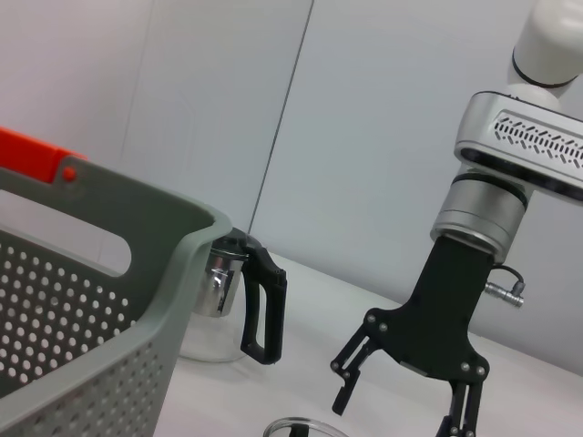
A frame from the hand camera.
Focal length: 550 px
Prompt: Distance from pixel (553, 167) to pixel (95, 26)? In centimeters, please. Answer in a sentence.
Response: Measured point to point, pixel (95, 26) and pixel (553, 167) are 39.4 centimeters apart.

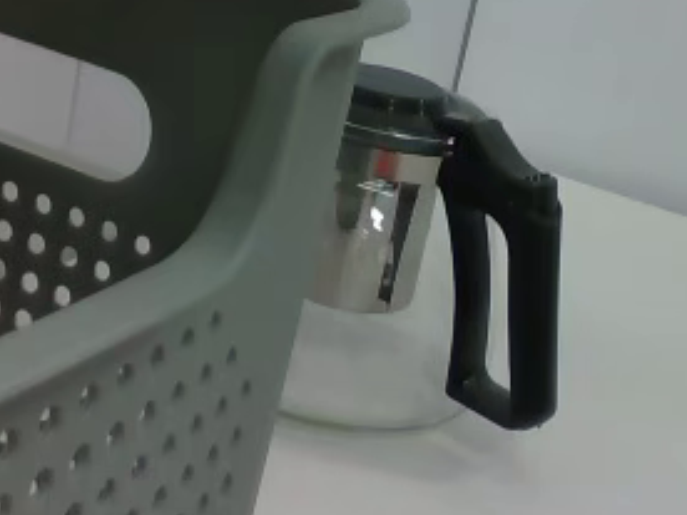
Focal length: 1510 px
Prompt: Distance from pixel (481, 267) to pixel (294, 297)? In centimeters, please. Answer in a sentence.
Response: Measured point to point, pixel (294, 297) and pixel (481, 267) are 24.7 centimeters apart.

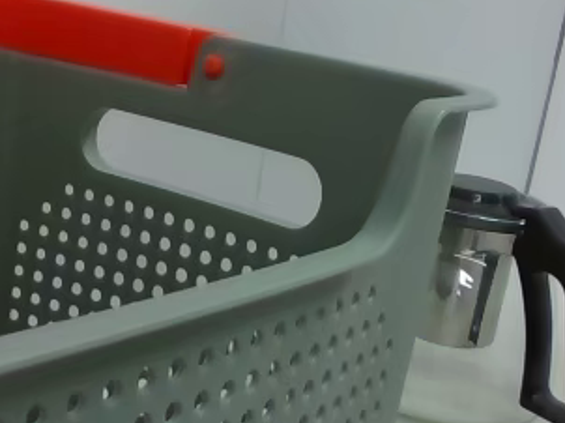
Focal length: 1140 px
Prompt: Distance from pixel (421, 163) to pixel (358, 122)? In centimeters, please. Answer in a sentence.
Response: Measured point to point, pixel (358, 122) and pixel (421, 163) are 9.6 centimeters apart.

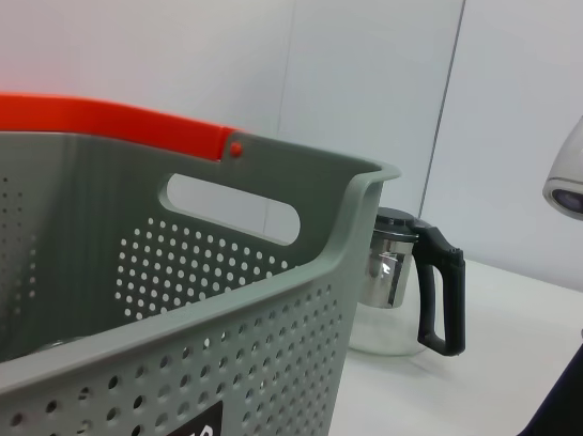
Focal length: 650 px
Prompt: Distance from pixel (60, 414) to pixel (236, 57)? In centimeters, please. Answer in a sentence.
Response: Measured point to point, pixel (236, 57) and pixel (60, 414) are 45.3 centimeters apart.

